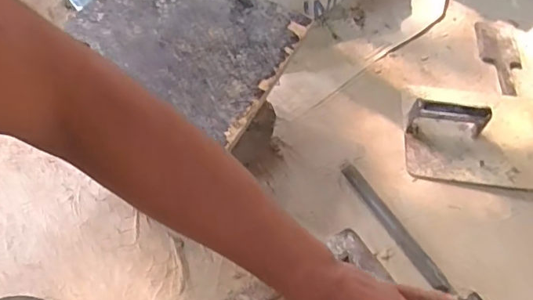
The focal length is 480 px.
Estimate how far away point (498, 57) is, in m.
0.800
